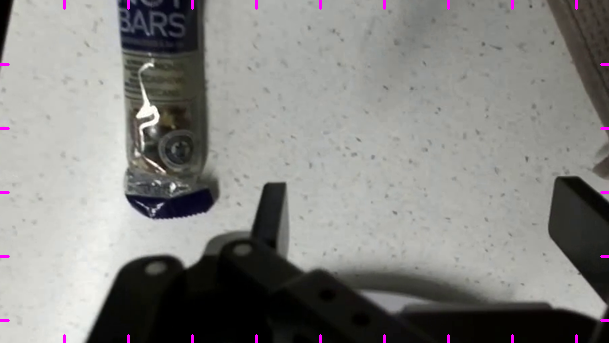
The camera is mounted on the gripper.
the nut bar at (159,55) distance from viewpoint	221 mm
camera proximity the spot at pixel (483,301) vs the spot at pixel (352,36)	The spot at pixel (352,36)
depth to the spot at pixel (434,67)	235 mm
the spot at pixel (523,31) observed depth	226 mm
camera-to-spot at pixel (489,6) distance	223 mm
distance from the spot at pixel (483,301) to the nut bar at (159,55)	221 mm
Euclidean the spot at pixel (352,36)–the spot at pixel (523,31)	82 mm
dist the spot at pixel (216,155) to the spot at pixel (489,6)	155 mm
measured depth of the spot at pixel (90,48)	241 mm
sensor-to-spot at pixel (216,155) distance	259 mm
